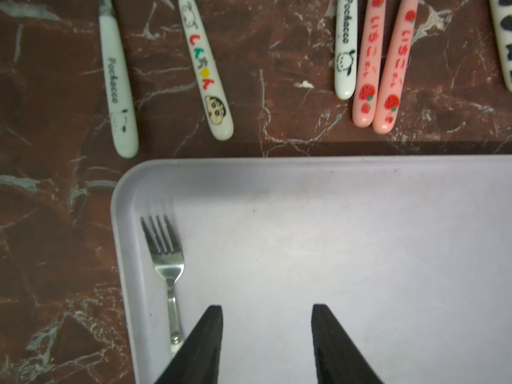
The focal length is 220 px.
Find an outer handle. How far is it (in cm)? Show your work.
Position in the image: (116, 74)
Edge pixels: (105, 87), (129, 84)
Apparent size = √((129 - 105)² + (87 - 84)²) = 24 px
Physical size ≈ 1.4 cm
Distance from the camera = focal length · physical size / apparent size = 220 · 1.4 / 24 = 12.8 cm
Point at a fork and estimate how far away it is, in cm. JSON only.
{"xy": [165, 249], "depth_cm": 16.4}
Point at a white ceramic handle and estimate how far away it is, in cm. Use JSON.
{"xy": [208, 80], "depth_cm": 14.1}
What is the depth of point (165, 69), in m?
0.15
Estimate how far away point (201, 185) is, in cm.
16.1
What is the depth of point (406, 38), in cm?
14.7
